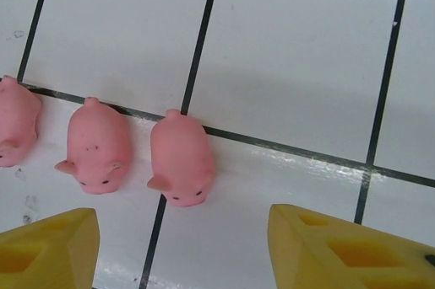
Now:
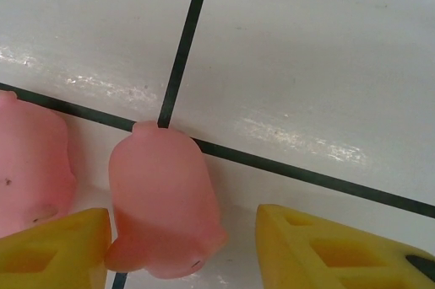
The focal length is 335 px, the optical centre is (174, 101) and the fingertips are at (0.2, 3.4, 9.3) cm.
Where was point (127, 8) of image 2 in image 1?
[158, 49]
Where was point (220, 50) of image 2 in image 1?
[215, 70]
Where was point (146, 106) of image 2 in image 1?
[172, 105]
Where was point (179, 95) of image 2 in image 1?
[192, 98]
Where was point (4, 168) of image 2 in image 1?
[94, 139]
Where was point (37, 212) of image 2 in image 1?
[113, 165]
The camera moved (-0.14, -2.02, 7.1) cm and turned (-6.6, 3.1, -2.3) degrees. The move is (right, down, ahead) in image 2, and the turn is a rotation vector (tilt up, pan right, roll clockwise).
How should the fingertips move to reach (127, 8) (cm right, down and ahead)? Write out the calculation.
In image 1: (158, 49)
Lens distortion: small
Without the rotation = (158, 49) rotated by (6.6, -3.1, 2.3) degrees = (142, 7)
Disparity in x = 142 - 127 = 15 px
Pixels from centre = 142 - 174 = -32 px
Depth = (focal length * move right - pixels from centre * move ahead) / disparity = (335 * (-0.14) - (-32) * 7.1) / 15 = (-46.9 - (-227.2)) / 15 = 180.3 / 15 = 12.0 cm
Right of the camera = (x - centre x) * depth / focal length = (127 - 174) * 12.0 / 335 = -1.7 cm
Down from the camera = (y - centre y) * depth / focal length = (8 - 101) * 12.0 / 335 = -3.3 cm
From the fingertips = (right, down, depth) - fingertips = (-1.7, -3.3, 12.0) - (0.2, 3.4, 9.3) = (-1.9, -6.7, 2.7) cm
Between the fingers? no
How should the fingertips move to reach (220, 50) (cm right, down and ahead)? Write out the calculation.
In image 1: (215, 70)
Lens distortion: small
Without the rotation = (215, 70) rotated by (6.6, -3.1, 2.3) degrees = (199, 32)
Disparity in x = 199 - 220 = -21 px
Pixels from centre = 199 - 174 = 25 px
Depth = (focal length * move right - pixels from centre * move ahead) / disparity = (335 * (-0.14) - 25 * 7.1) / (-21) = (-46.9 - 177.5) / (-21) = -224.4 / (-21) = 10.7 cm
Right of the camera = (x - centre x) * depth / focal length = (220 - 174) * 10.7 / 335 = 1.5 cm
Down from the camera = (y - centre y) * depth / focal length = (50 - 101) * 10.7 / 335 = -1.6 cm
From the fingertips = (right, down, depth) - fingertips = (1.5, -1.6, 10.7) - (0.2, 3.4, 9.3) = (1.3, -5.0, 1.4) cm
Between the fingers? no
